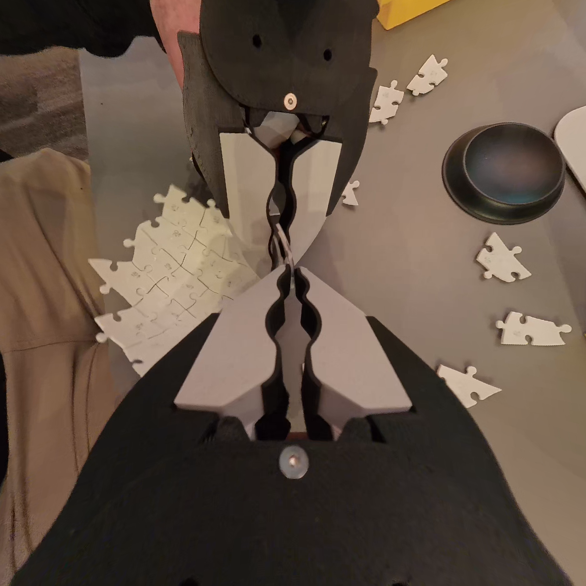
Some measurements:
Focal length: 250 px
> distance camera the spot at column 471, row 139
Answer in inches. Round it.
8 inches
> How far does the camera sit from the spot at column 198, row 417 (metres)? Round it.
0.06 metres
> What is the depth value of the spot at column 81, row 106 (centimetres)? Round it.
115 centimetres
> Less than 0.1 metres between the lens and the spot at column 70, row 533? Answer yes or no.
yes
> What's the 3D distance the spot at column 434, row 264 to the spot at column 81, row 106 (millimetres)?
1690 millimetres
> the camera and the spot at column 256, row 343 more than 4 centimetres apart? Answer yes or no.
yes
